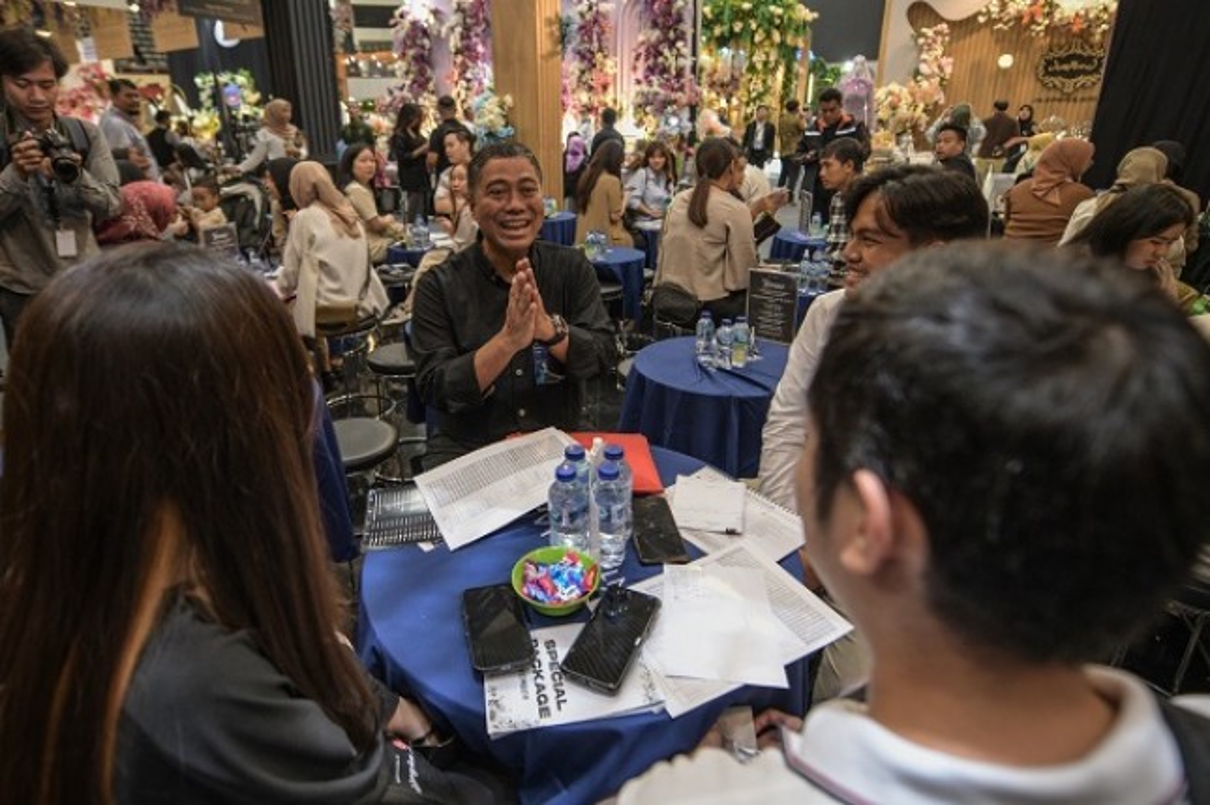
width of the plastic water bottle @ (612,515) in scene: 5 cm
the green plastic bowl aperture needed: 12 cm
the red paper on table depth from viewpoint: 143 cm
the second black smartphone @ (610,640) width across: 7 cm
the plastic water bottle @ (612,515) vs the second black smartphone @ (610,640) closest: the second black smartphone
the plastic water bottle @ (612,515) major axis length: 16 cm
